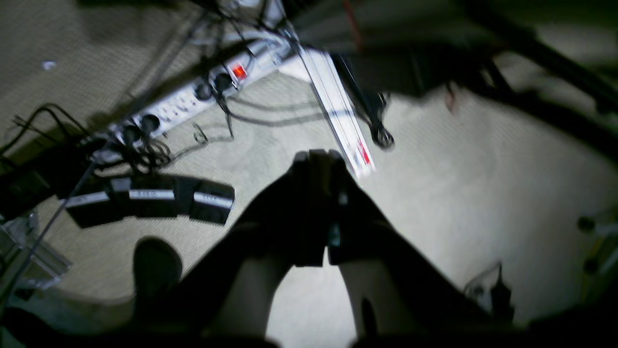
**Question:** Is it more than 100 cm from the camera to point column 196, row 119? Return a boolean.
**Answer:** false

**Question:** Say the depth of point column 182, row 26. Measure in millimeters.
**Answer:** roughly 546 mm

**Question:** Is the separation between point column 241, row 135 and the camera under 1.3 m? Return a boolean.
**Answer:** true

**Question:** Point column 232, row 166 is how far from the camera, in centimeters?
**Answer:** roughly 68.7 cm

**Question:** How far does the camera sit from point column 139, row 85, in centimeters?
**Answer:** roughly 57.7 cm

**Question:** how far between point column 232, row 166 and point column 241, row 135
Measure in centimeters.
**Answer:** roughly 8.8 cm

